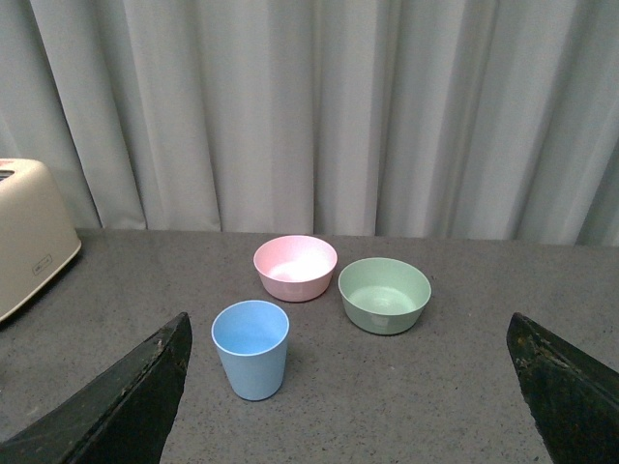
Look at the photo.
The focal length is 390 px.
**What is the blue cup seen at (x=250, y=329)'s position relative to the fingertips, in the tool frame? A rough figure will do.**
75 millimeters to the left / 232 millimeters down / 241 millimeters forward

